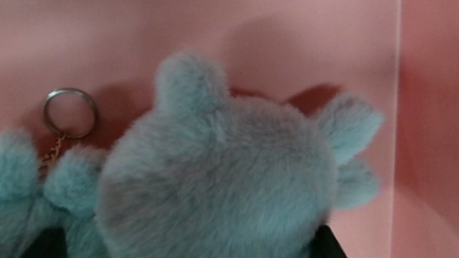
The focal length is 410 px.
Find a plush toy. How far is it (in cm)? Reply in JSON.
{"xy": [219, 184], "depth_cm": 12.6}
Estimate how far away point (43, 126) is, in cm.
18.3
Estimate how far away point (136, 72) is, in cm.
17.2
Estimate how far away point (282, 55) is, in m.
0.169
